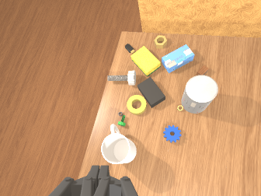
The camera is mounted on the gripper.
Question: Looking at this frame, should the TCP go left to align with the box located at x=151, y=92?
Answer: No.

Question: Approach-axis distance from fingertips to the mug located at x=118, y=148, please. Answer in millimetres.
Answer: 366 mm.

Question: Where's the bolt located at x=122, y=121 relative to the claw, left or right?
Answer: Right.

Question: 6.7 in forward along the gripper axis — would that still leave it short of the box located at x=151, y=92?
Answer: Yes.

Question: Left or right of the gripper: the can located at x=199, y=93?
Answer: Right.

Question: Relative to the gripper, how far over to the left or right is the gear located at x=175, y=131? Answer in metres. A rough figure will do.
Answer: Right by 0.18 m.

